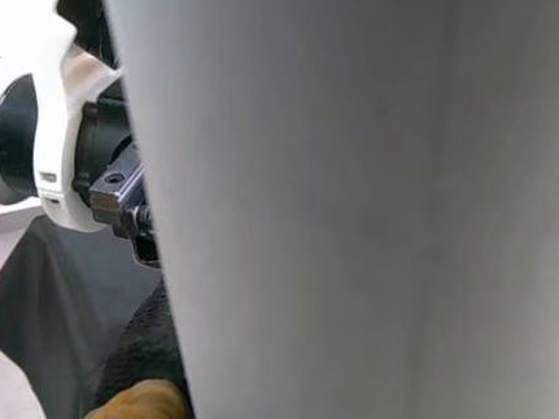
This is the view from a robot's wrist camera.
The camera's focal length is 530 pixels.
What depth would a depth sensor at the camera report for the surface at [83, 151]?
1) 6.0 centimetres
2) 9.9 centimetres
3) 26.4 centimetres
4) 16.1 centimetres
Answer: 4
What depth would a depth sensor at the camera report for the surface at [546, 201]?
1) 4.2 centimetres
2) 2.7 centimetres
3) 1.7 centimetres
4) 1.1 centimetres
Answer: 1
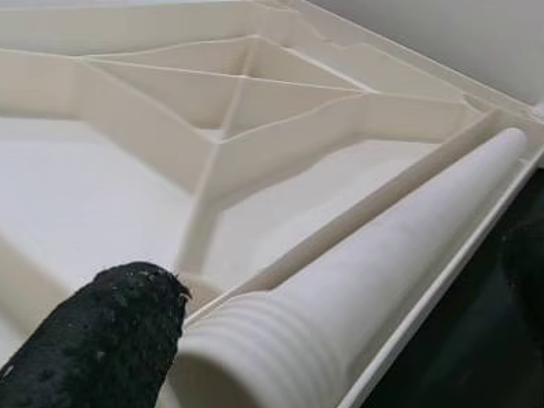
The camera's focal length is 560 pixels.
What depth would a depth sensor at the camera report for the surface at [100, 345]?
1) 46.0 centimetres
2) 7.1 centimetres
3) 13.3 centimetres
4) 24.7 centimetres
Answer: 2
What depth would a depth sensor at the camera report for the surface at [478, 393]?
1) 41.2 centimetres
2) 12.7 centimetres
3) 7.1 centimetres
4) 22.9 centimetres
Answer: 4
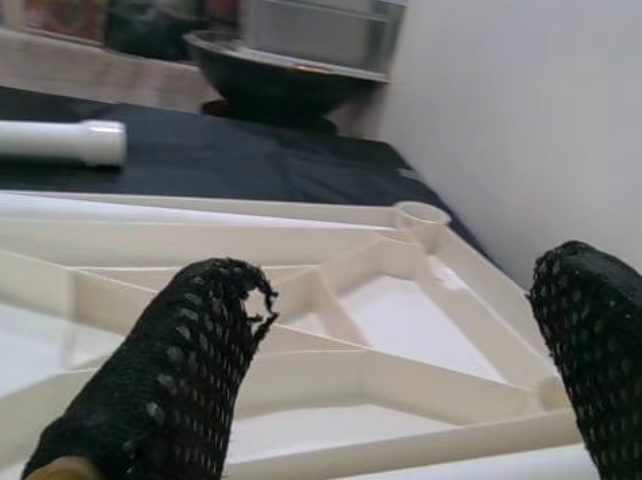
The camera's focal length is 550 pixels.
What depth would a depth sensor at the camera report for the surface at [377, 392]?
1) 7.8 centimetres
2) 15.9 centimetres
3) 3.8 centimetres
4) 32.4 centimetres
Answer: 4
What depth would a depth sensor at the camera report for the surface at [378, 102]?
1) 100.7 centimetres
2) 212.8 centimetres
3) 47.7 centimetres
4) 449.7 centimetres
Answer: 1
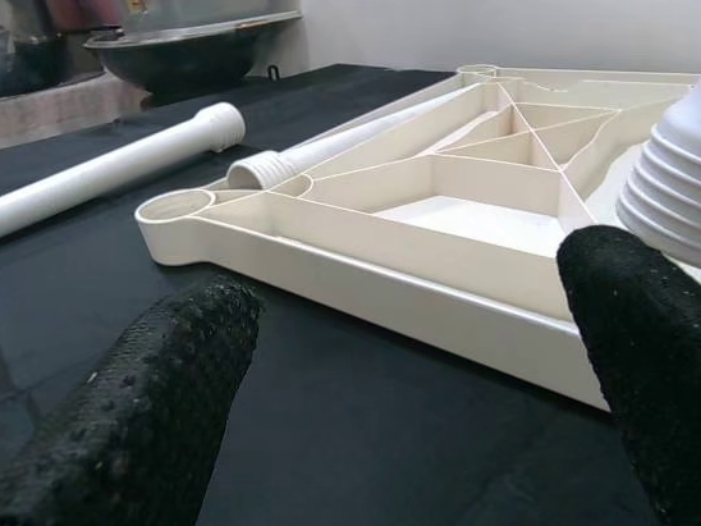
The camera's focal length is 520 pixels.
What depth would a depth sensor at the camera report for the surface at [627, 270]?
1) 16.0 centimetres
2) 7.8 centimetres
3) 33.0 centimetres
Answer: 2
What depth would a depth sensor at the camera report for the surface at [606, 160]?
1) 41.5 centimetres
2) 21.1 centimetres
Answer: 1
